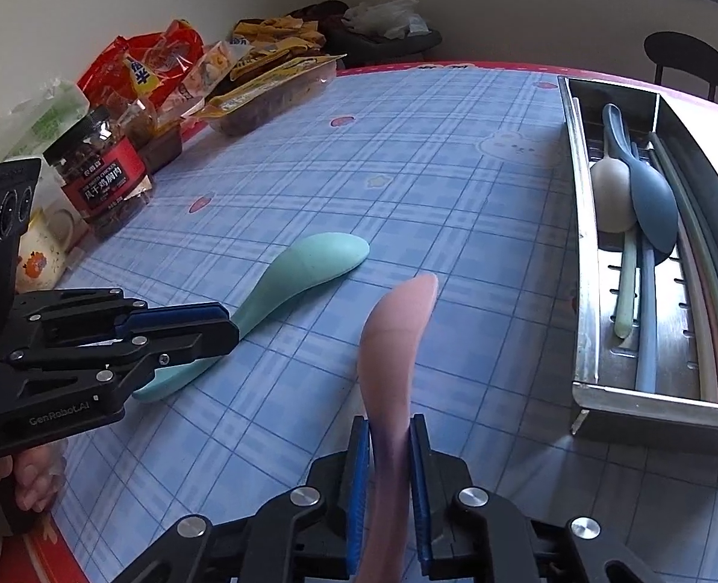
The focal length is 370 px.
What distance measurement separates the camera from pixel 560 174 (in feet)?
0.678

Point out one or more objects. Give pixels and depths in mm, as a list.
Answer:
- long pink silicone spoon (391, 352): 119 mm
- steel tray (689, 406): 65 mm

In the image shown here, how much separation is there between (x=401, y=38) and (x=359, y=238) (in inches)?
36.77

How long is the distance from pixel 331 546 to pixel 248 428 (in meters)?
0.098

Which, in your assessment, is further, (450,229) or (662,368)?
(450,229)

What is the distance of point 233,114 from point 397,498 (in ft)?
1.423

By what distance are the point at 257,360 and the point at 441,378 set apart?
0.087 meters

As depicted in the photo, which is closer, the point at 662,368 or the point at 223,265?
the point at 662,368

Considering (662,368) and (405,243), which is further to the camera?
(405,243)

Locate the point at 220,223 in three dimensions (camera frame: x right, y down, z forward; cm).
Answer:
(-11.0, -5.6, 27.8)

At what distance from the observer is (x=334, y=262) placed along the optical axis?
0.185 meters

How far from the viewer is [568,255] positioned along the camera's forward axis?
0.530 feet

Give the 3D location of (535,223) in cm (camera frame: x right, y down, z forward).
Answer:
(9.4, -3.9, 18.2)

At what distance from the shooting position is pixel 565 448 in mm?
105

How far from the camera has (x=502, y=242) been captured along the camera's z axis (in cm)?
17.9

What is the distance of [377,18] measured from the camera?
829 millimetres

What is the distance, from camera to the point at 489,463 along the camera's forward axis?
111mm

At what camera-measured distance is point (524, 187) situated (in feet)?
0.675
